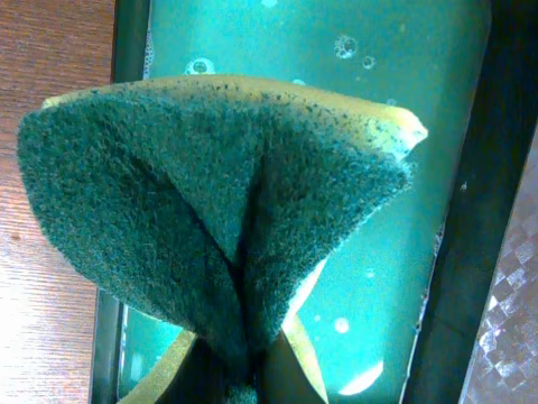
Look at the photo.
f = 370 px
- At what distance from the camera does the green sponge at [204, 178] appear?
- Somewhere near 6.7 centimeters.
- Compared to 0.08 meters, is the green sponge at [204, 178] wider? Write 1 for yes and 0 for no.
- 0
